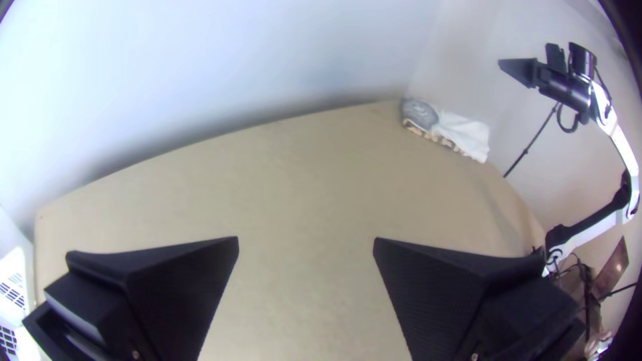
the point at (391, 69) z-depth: 86.7 centimeters
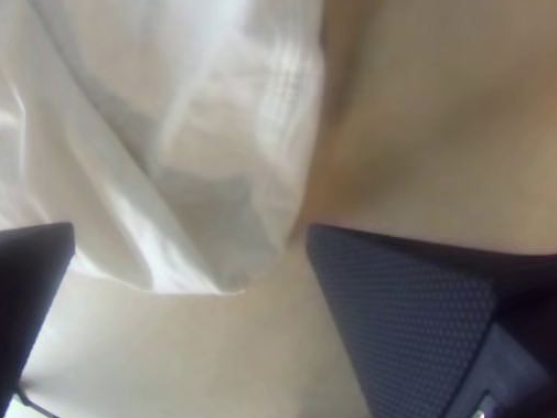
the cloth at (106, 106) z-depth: 14.1 centimeters
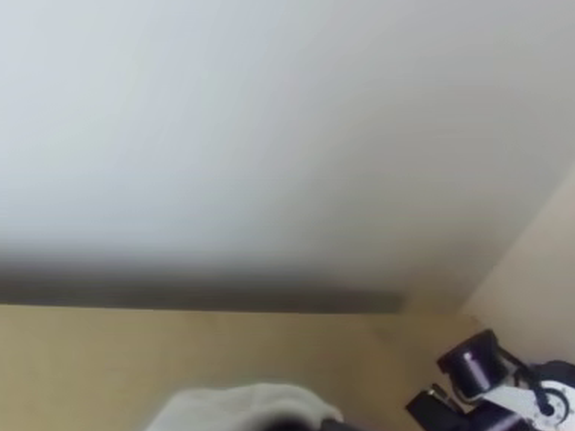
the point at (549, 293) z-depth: 131.0 centimeters
